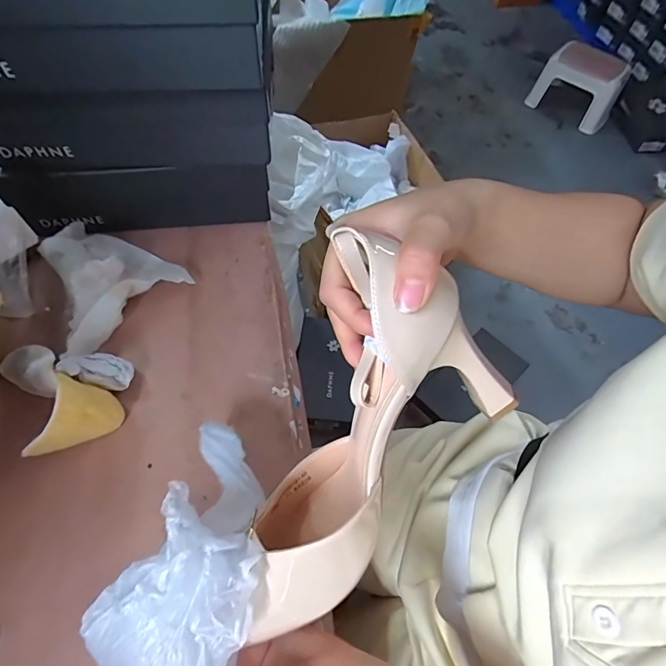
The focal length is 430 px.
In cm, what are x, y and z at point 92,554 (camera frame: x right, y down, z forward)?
(-20.9, 19.2, 37.2)

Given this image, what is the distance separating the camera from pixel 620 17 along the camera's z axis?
2.075 m

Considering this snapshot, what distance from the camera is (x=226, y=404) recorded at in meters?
0.441

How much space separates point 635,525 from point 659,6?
271.1 centimetres

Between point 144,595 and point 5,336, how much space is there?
39.8 cm

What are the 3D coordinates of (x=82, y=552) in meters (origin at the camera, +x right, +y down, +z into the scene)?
(-0.219, 0.191, 0.373)

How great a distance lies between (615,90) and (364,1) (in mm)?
1199

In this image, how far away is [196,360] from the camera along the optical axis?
46.5cm

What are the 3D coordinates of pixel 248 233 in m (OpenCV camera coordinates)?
(-0.109, -0.129, 0.554)

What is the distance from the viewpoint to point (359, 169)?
43.80 inches

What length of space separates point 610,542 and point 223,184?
48.2 cm

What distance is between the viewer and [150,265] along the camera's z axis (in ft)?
1.699

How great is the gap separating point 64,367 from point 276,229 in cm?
45.4

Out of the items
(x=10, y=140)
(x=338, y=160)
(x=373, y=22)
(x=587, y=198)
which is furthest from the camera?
(x=373, y=22)

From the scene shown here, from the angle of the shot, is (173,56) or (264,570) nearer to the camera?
(264,570)

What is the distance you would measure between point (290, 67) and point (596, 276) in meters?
1.230

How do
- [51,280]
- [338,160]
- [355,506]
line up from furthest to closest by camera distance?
[338,160]
[51,280]
[355,506]

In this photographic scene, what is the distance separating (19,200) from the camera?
487 mm

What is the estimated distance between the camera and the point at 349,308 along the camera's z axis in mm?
236

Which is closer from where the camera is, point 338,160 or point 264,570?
point 264,570

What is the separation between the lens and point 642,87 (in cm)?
181.0

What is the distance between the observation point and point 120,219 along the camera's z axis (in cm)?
52.9

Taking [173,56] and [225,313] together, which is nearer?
[173,56]
